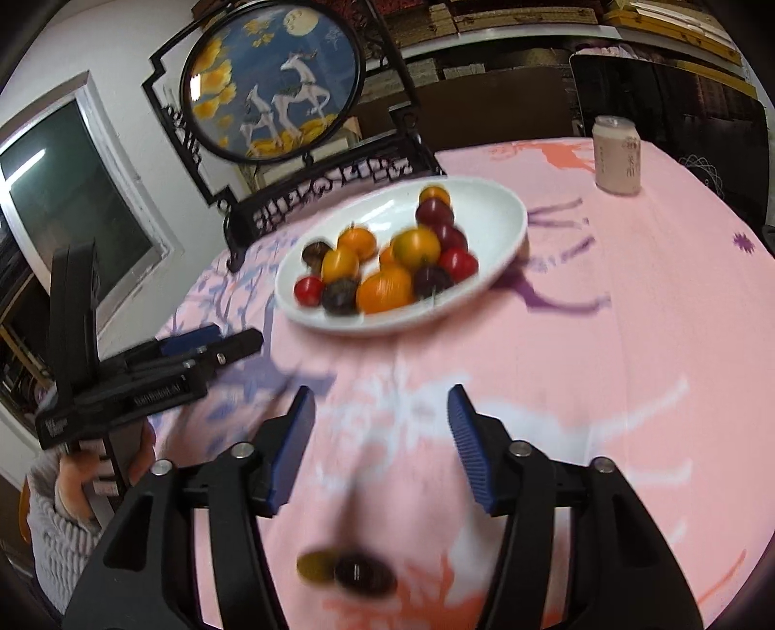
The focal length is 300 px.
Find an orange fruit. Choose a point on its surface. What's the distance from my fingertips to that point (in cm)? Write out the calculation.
Where the fingertips would meet: at (385, 398), depth ≈ 12.9 cm
Orange fruit: at (386, 290), depth ≈ 20.9 cm
Ahead = object depth - fingertip depth = 20.9 - 12.9 = 8.0 cm
Right of the fingertips ≈ 0.1 cm
Down from the fingertips ≈ -5.5 cm
Total distance = sqrt(ahead^2 + right^2 + down^2) = sqrt(8.0^2 + 0.1^2 + (-5.5)^2) = 9.7 cm
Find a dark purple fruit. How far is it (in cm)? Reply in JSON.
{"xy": [313, 254], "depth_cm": 29.3}
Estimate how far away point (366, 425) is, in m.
0.181
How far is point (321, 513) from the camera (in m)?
0.146
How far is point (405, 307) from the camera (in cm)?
20.8
